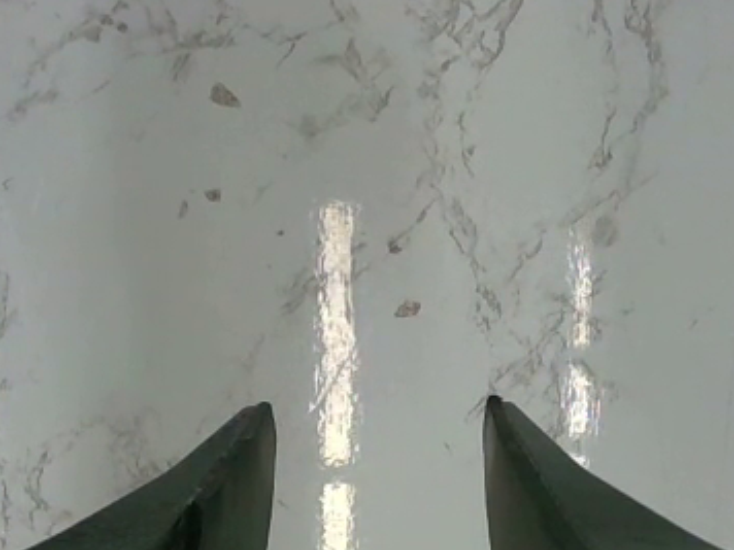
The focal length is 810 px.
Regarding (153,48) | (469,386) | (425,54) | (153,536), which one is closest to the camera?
(153,536)

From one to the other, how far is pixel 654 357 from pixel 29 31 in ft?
0.92

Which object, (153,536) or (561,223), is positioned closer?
(153,536)

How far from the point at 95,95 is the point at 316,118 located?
74mm

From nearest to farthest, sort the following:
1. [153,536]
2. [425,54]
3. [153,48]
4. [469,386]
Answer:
1. [153,536]
2. [153,48]
3. [425,54]
4. [469,386]

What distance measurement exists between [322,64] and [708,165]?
0.18m

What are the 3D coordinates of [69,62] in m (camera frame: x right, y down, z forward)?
(-0.095, -0.067, 0.263)

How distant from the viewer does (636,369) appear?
35.6 centimetres

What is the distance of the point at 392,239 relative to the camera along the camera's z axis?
309 millimetres

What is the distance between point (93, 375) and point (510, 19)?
202mm

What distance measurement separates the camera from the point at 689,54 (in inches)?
13.41

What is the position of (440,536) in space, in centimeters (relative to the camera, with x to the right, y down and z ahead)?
(3.1, 11.1, 33.6)

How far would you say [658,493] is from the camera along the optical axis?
372mm

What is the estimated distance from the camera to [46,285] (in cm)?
27.0

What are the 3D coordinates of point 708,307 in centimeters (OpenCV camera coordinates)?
(15.6, 1.5, 36.5)

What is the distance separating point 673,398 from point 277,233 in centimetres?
20.1

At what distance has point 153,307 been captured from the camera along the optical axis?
11.14 inches

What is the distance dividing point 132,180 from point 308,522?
14.6 centimetres

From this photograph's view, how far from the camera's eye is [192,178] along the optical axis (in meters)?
0.28

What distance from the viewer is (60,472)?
11.03 inches

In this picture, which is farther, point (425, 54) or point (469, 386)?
point (469, 386)

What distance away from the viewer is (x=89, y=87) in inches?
10.49
